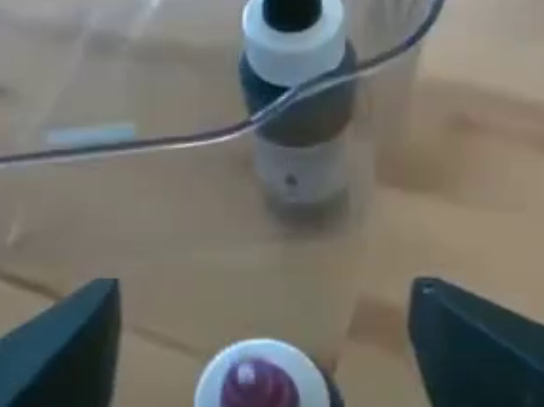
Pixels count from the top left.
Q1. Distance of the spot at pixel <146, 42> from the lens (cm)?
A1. 29.7 centimetres

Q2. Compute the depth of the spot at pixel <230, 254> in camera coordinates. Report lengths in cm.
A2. 24.1 centimetres

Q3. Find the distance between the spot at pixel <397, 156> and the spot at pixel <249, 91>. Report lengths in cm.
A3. 8.7 centimetres

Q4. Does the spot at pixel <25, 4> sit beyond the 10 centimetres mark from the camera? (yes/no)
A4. Yes

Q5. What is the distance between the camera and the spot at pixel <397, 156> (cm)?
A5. 25.5 centimetres

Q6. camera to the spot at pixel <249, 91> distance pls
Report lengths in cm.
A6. 19.2 centimetres

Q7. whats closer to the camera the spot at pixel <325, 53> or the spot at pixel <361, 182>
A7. The spot at pixel <325, 53>

